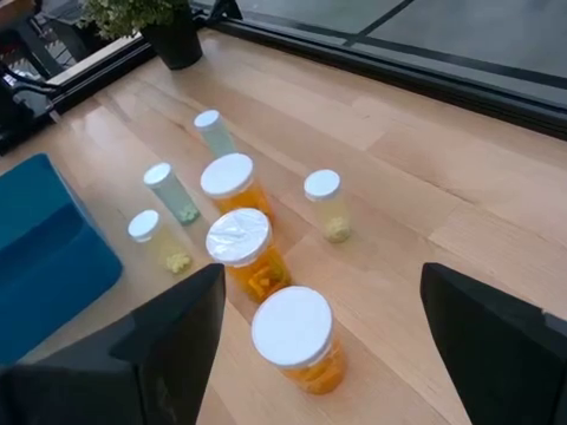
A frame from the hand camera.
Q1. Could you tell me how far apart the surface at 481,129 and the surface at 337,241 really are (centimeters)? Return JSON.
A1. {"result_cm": 18.8}

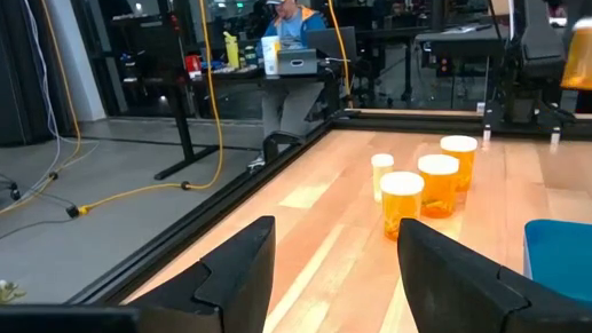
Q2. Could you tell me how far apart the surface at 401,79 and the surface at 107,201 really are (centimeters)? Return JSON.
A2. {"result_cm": 252.0}

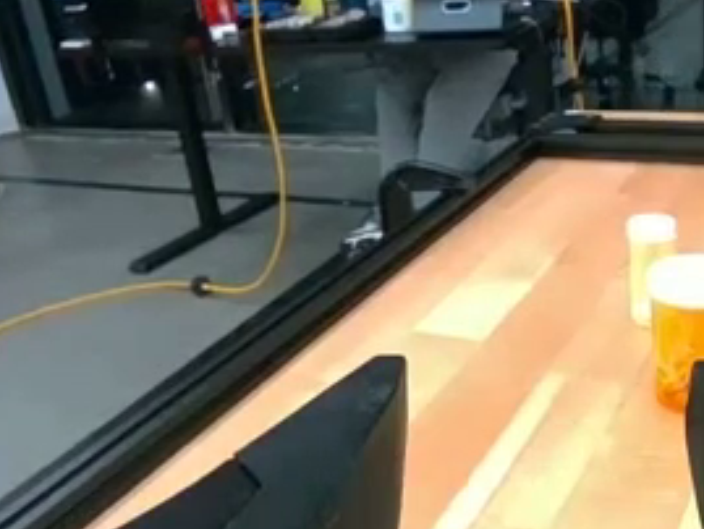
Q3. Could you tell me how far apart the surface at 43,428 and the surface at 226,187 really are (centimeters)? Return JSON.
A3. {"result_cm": 176.2}

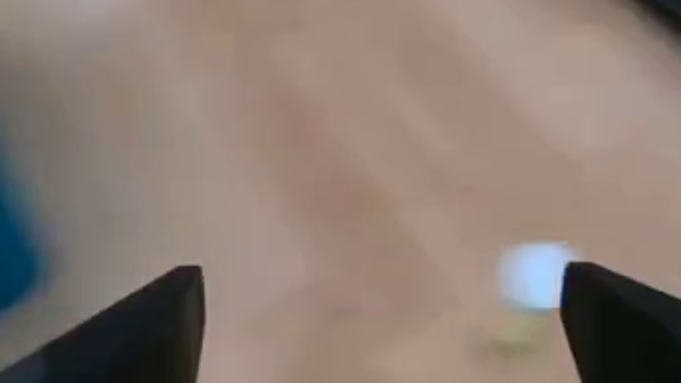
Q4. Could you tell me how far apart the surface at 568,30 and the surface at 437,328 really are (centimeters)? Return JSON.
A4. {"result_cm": 21.0}

